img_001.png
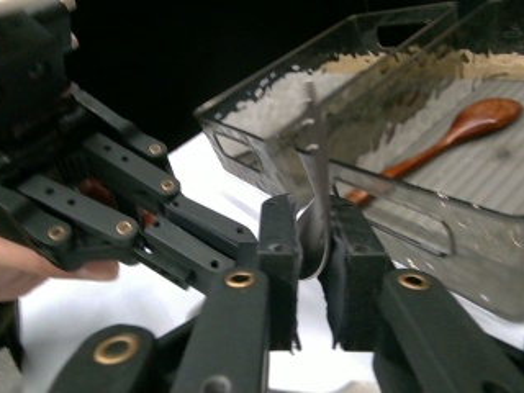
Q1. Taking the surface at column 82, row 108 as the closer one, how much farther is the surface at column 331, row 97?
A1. 0.127 m

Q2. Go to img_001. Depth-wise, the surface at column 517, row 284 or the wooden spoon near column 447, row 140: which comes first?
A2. The surface at column 517, row 284

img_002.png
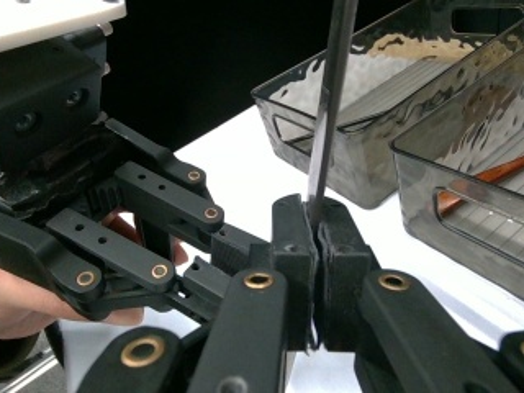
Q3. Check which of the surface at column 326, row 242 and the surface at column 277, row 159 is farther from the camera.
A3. The surface at column 277, row 159

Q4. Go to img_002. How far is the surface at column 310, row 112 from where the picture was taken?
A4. 0.394 m

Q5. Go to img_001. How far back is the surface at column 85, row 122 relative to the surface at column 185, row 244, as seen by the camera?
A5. 0.037 m

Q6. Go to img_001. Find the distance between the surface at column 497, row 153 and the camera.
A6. 0.271 m

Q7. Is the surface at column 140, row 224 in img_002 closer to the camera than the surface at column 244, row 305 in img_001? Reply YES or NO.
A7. NO

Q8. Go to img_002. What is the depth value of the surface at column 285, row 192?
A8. 0.343 m

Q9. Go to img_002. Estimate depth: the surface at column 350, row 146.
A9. 0.251 m

